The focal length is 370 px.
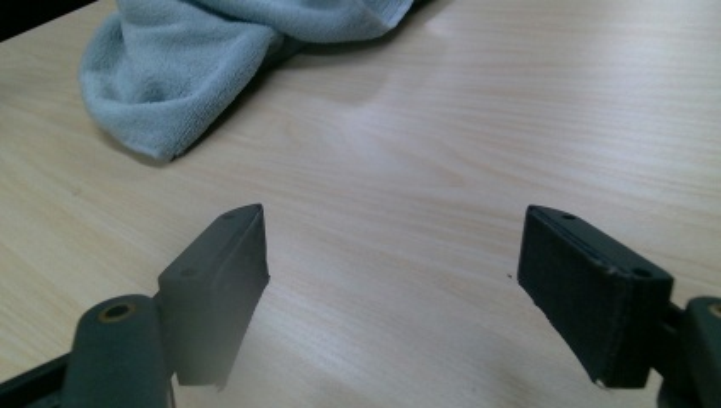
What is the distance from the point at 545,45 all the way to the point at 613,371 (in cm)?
25.0

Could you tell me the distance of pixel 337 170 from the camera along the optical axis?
0.198 m

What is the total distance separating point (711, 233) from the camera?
13.9cm

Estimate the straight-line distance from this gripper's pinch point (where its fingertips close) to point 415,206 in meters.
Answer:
0.062

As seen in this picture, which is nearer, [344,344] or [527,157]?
[344,344]

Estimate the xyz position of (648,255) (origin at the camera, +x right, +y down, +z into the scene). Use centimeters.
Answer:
(10.8, 2.0, 13.7)

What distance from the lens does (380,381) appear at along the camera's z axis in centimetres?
12.2

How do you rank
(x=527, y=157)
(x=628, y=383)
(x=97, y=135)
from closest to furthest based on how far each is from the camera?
1. (x=628, y=383)
2. (x=527, y=157)
3. (x=97, y=135)

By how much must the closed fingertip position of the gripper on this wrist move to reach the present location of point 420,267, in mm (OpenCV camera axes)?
(16, 19, 37)

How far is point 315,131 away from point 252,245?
0.148 metres

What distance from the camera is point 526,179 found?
17.4 centimetres

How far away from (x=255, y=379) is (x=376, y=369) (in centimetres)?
4.2

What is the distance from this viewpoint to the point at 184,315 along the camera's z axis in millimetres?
64

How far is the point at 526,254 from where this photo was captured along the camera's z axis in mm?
94

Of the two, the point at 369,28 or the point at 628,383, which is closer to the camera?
the point at 628,383

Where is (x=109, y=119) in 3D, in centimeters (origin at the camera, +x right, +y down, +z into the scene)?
(-16.1, -5.4, 23.6)

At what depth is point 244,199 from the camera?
0.635ft

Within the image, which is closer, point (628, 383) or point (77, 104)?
point (628, 383)

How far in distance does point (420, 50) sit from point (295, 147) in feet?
0.437

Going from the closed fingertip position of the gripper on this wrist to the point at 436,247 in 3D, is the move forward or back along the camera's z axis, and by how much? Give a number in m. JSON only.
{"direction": "forward", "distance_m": 0.043}

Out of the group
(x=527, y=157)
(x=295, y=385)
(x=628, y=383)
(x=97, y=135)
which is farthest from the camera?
(x=97, y=135)

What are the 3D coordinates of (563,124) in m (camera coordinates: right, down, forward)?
(0.109, -0.042, 0.196)

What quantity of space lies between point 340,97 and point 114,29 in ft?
0.634

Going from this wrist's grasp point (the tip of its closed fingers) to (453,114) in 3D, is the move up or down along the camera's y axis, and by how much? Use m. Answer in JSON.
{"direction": "up", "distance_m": 0.059}

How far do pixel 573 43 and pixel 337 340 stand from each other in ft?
0.825

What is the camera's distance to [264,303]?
149 millimetres

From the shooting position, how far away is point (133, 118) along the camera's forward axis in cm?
23.0
